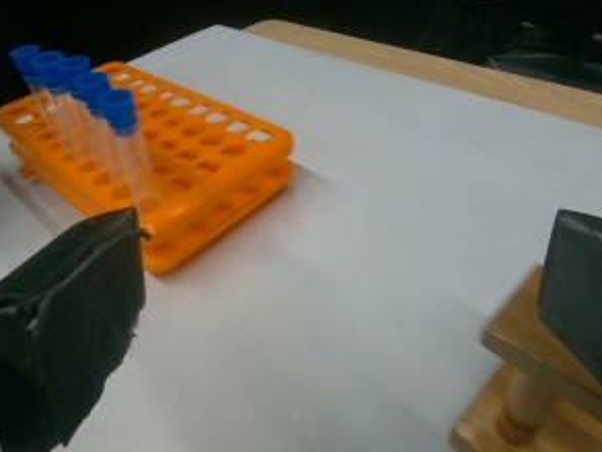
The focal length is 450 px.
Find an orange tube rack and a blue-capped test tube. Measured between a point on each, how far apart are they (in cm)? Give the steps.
Orange tube rack: pixel (218, 148), depth ≈ 29.2 cm
Blue-capped test tube: pixel (116, 99), depth ≈ 21.4 cm
Difference across the image ≈ 3.9 cm
Depth difference = 29.2 − 21.4 = 7.8 cm
Total distance = √(difference across the image² + depth difference²) = √(3.9² + 7.8²) = 8.7 cm
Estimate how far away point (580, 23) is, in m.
1.452
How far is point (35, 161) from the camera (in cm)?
34.4
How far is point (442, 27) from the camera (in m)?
1.479
